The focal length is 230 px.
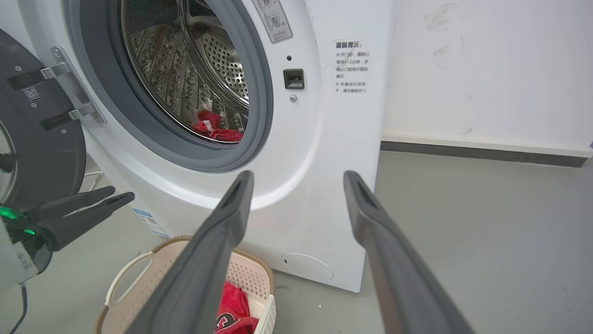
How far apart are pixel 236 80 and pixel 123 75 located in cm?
36.2

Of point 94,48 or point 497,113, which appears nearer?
point 94,48

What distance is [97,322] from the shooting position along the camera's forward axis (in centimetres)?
37.2

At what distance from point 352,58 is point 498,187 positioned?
77.9cm

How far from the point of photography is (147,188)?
50.1 centimetres

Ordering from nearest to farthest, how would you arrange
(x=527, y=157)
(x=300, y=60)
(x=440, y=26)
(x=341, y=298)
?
(x=300, y=60) < (x=341, y=298) < (x=440, y=26) < (x=527, y=157)

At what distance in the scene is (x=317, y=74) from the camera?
0.774ft

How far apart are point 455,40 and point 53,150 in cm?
98.0

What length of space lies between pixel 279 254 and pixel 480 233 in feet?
1.749

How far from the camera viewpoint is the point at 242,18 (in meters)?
0.237

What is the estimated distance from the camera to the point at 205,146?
1.529 feet

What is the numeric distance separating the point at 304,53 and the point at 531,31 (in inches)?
28.91

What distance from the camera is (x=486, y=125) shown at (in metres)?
0.728

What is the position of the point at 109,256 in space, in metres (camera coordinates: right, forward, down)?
(-0.563, 0.678, 0.285)

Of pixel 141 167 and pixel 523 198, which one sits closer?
pixel 141 167

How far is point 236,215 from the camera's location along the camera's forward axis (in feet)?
0.281

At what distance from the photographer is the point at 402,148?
2.915ft

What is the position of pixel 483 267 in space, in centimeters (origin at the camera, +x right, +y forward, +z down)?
(44.7, 51.5, 24.5)

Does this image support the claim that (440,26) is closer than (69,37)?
No

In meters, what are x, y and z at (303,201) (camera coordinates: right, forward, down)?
(0.015, 0.349, 0.058)

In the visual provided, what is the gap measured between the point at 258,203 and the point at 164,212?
0.981 ft

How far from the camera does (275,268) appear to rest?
54.3cm

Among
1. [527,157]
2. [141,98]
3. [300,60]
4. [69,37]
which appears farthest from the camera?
[527,157]
